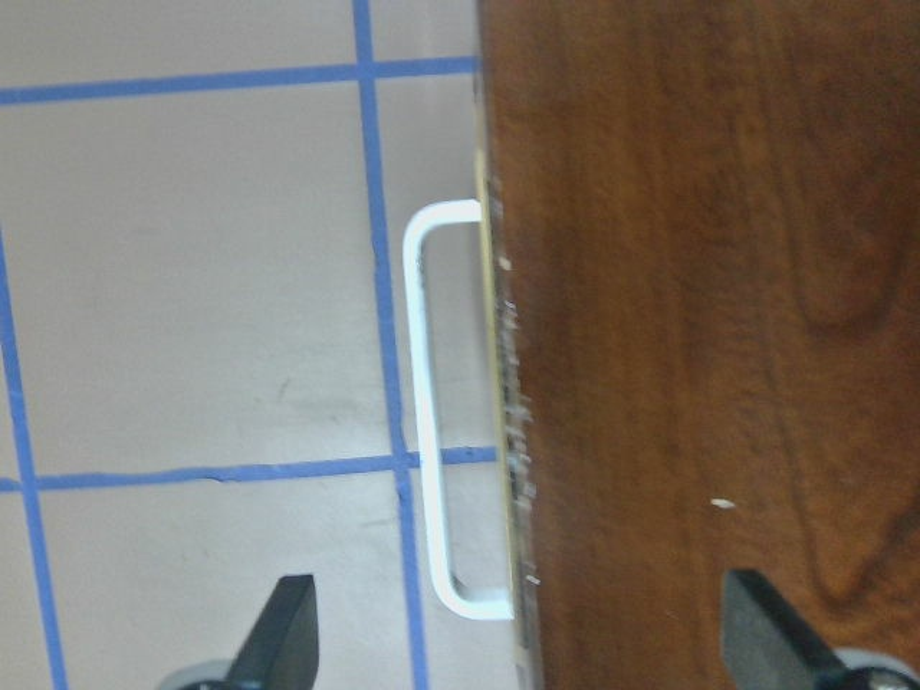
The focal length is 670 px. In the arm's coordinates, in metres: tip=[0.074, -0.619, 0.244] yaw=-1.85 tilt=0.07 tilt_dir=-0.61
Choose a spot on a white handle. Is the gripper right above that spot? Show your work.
White handle: pixel (430, 416)
Going straight down, the gripper lands at: (478, 420)
Error right in the picture ≈ -0.030 m
Error up in the picture ≈ 0.004 m
Picture right, in the arm's axes = (cos(yaw), sin(yaw)) = (cos(-1.85), sin(-1.85)) = (-0.276, -0.961)
Picture up, in the arm's axes = (-sin(yaw), cos(yaw)) = (0.961, -0.276)
Move = error right × picture right + error up × picture up = -0.030 × (-0.276, -0.961) + 0.004 × (0.961, -0.276) = (0.012, 0.028) m
Target = tip + move = (0.074, -0.619) + (0.012, 0.028) = (0.086, -0.591) m
Distance to move = √(0.012² + 0.028²) = 0.030 m
Lined up (within 0.02 m)? 0.030 ≥ 0.02, so no
